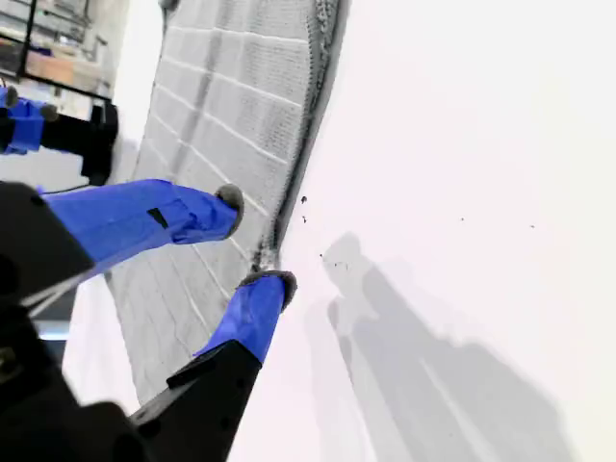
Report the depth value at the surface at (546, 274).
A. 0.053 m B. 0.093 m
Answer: B
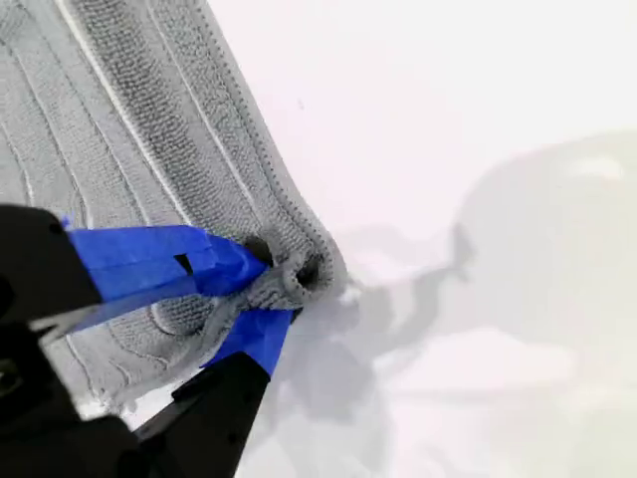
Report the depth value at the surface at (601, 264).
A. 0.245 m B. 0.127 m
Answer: B
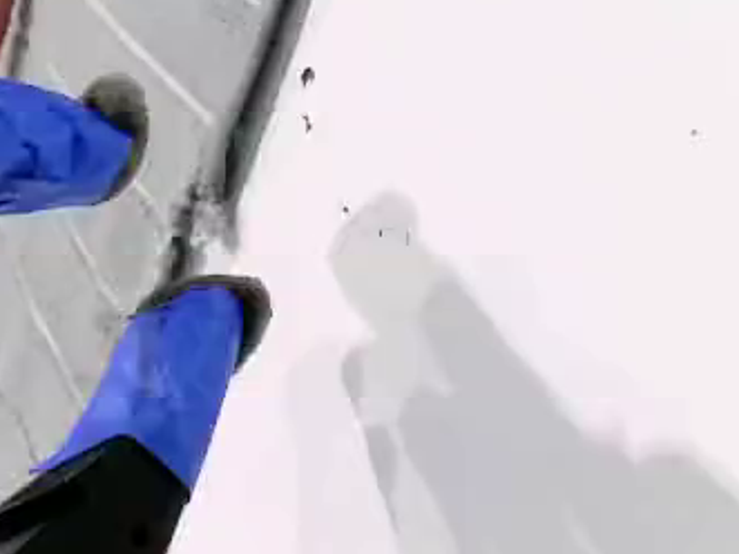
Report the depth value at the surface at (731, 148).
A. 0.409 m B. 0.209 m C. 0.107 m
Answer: C
